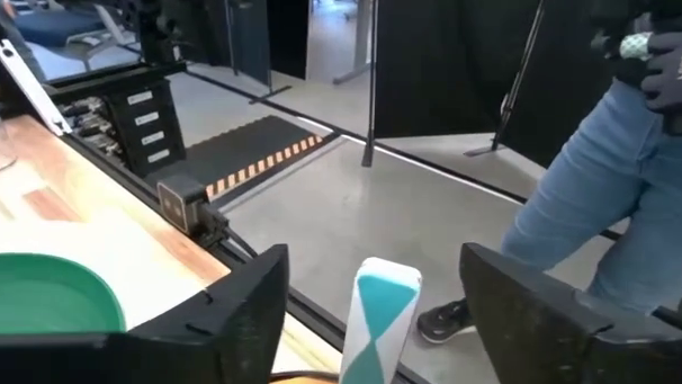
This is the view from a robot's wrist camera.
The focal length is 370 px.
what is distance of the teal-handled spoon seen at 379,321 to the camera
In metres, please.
0.081
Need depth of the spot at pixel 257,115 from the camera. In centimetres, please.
253.2
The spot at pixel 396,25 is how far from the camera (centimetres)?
187.1
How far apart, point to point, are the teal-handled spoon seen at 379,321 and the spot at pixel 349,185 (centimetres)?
184.3
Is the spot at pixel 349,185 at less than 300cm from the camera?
Yes
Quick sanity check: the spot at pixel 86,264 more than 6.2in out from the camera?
Yes
